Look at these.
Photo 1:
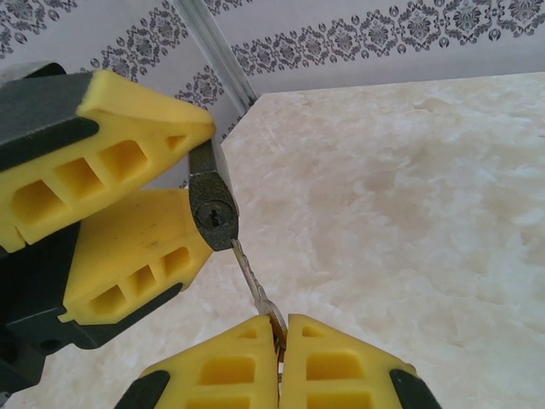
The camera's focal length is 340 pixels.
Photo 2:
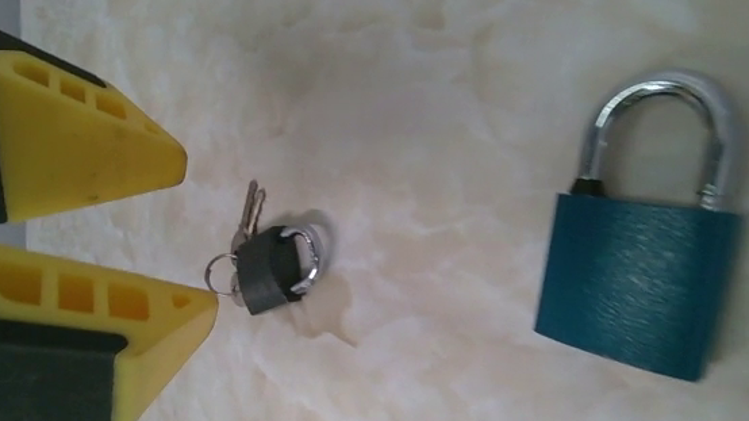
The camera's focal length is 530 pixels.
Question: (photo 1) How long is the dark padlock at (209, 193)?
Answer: Roughly 0.034 m.

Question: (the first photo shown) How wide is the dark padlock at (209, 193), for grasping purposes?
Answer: Roughly 0.012 m.

